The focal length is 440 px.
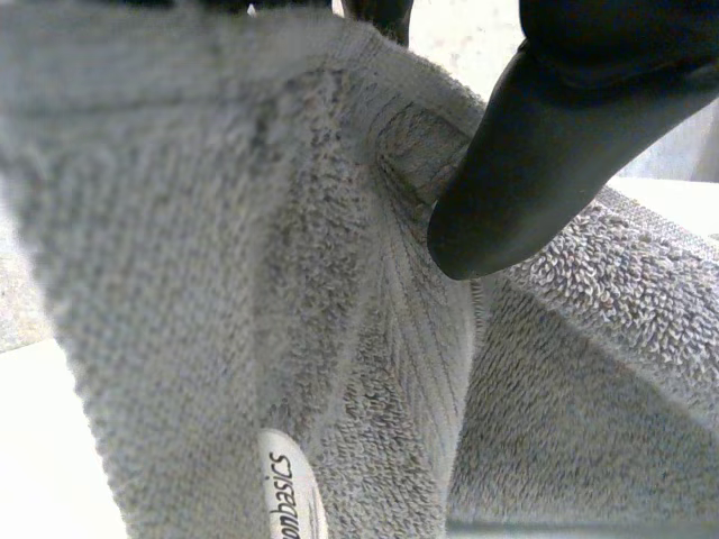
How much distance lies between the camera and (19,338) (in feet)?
1.685

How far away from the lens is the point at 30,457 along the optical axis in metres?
0.332

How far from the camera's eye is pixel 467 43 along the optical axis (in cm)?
70.7

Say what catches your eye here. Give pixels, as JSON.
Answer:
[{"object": "white label", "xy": [287, 494]}, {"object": "cloth", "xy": [226, 282]}]

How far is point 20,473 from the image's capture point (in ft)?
1.041

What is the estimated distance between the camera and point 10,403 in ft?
1.330

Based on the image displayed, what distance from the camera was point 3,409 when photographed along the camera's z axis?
0.398m

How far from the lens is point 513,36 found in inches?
28.90
